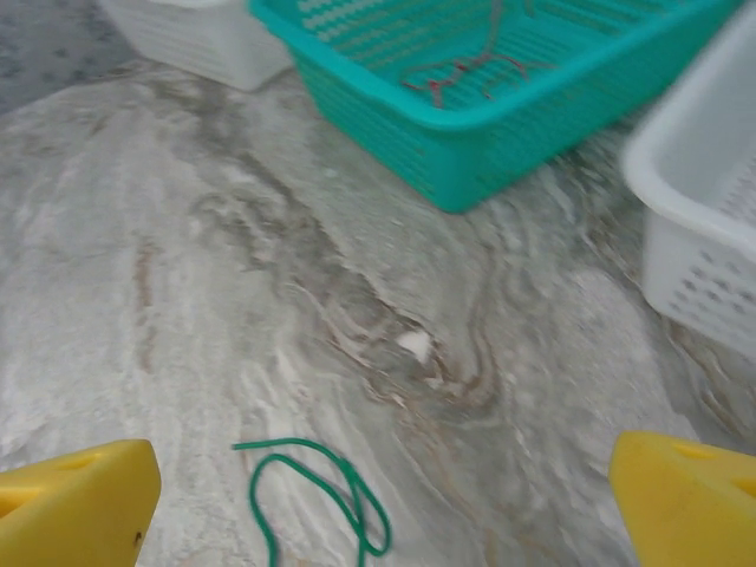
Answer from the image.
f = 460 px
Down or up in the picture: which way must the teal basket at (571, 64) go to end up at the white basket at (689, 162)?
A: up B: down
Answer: B: down
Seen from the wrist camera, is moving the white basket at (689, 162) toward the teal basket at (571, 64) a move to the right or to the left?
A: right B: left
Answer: B: left
